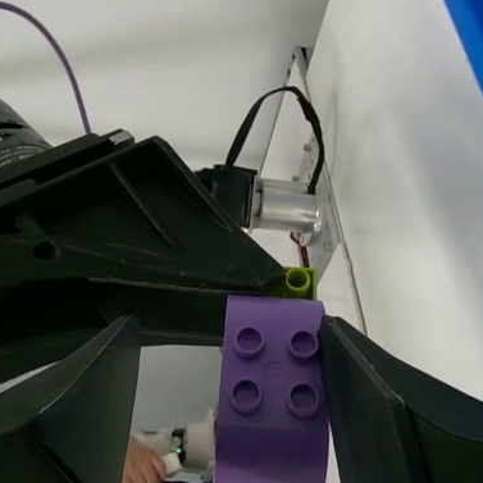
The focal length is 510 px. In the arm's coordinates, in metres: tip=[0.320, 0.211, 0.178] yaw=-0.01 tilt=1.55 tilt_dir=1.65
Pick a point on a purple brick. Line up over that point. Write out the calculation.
Purple brick: pixel (273, 420)
Where the gripper would land: right of the image
Error right in the image ~ -0.004 m
Error up in the image ~ -0.026 m
Image right, in the arm's axes = (cos(yaw), sin(yaw)) = (cos(-0.01), sin(-0.01)) = (1.000, -0.010)
Image up, in the arm's axes = (-sin(yaw), cos(yaw)) = (0.010, 1.000)
Move = error right * image right + error up * image up = -0.004 * (1.000, -0.010) + (-0.026) * (0.010, 1.000) = (-0.004, -0.026) m
Goal = tip + move = (0.320, 0.211) + (-0.004, -0.026) = (0.316, 0.185) m
Distance to move = sqrt((-0.004)**2 + (-0.026)**2) = 0.026 m
Lined up before moving (within 0.02 m)? 0.026 >= 0.02, so no
